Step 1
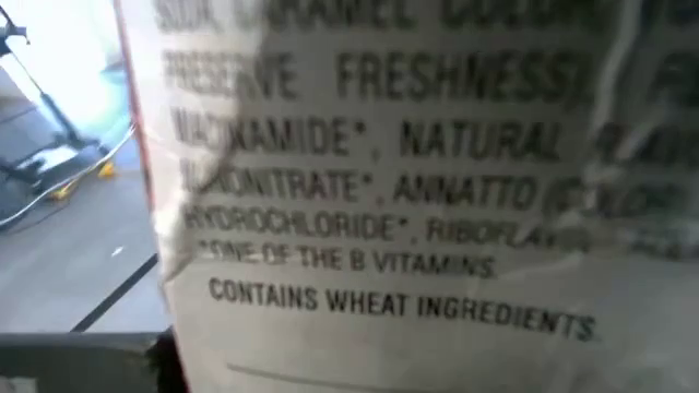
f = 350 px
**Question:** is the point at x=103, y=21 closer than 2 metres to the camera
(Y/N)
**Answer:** N

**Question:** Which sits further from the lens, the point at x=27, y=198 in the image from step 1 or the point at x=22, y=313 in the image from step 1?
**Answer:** I think the point at x=27, y=198 in the image from step 1.

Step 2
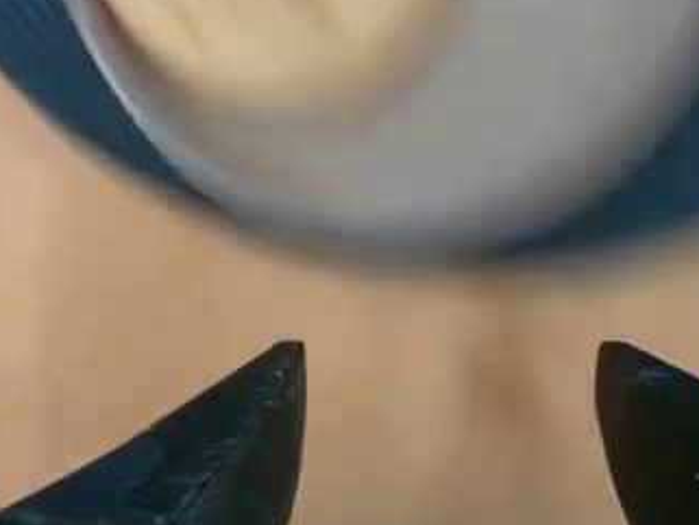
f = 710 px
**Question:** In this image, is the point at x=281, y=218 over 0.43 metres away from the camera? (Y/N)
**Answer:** N

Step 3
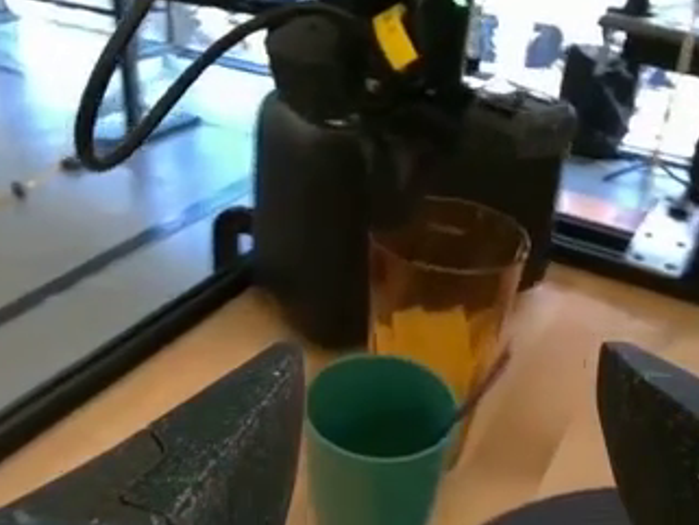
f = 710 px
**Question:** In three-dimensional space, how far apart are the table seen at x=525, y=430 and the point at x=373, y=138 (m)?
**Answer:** 0.23 metres

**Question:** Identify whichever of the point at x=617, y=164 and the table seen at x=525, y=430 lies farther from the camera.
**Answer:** Looks like the point at x=617, y=164.

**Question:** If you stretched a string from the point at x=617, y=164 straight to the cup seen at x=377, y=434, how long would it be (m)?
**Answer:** They're about 2.97 metres apart.

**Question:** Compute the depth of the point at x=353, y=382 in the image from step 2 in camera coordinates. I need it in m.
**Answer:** Around 0.24 metres.

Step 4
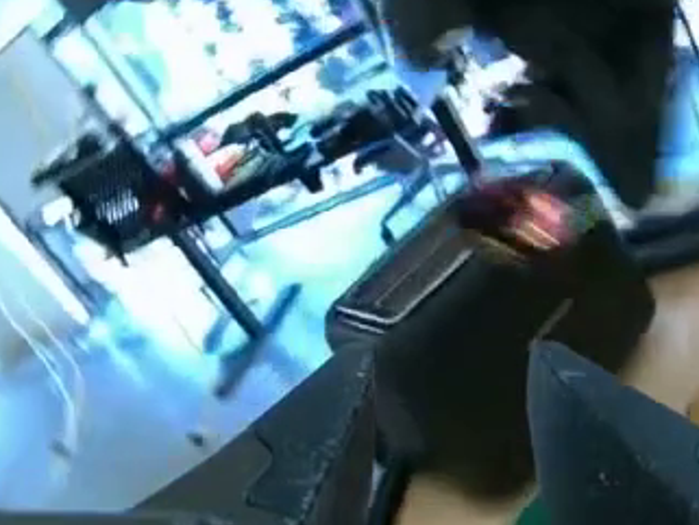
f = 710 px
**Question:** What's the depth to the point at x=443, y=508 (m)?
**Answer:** That's 0.58 metres.

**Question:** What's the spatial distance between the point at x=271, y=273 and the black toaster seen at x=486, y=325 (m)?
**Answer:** It comes to 3.45 metres.

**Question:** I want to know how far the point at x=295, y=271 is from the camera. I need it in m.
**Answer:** About 3.74 metres.

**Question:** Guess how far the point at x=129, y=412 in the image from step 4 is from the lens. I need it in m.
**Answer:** I'd estimate 3.45 metres.

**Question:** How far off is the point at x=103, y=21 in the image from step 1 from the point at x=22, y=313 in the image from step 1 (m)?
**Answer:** 3.70 metres or so.

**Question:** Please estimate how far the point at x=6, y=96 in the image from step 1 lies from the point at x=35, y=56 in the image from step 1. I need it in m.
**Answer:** 0.50 metres

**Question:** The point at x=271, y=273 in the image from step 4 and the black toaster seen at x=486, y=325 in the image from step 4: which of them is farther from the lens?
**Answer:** Farther: the point at x=271, y=273 in the image from step 4

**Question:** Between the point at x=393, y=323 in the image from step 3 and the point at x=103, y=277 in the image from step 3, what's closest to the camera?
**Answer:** The nearer one is the point at x=393, y=323 in the image from step 3.

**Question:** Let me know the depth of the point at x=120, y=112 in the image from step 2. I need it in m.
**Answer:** 0.22 metres.

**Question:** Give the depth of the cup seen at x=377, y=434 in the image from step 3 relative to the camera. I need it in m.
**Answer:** The depth is 0.40 metres.

